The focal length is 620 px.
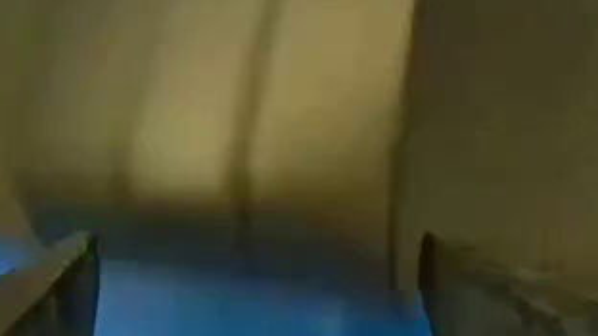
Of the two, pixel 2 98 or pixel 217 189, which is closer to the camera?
pixel 217 189

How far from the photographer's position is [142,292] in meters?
0.169

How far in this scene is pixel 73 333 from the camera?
8.7 centimetres

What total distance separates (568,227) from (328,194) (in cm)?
7.1

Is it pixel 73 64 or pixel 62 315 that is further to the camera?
pixel 73 64

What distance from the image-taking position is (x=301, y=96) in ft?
0.352

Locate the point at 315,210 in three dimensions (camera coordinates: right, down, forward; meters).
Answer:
(0.002, 0.007, 0.108)

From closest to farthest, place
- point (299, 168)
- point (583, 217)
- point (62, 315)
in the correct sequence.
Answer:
point (62, 315), point (299, 168), point (583, 217)

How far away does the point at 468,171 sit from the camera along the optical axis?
0.497 feet

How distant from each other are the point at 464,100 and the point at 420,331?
5.8cm

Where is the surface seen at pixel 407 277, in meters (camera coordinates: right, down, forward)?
(0.024, 0.025, 0.147)

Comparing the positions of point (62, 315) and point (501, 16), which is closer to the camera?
point (62, 315)

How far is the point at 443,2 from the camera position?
160mm

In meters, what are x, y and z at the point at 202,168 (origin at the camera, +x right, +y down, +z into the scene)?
(-0.017, 0.000, 0.107)

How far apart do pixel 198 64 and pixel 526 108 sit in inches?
3.30

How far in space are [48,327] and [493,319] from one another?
5.9 centimetres

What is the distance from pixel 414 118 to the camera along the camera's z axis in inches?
6.02

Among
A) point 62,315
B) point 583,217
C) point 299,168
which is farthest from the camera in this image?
point 583,217

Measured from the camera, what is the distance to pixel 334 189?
0.348 ft

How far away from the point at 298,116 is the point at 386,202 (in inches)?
0.81

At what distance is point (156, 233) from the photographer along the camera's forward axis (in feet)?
0.393

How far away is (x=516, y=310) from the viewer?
3.30 inches

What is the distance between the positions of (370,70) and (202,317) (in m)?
0.092
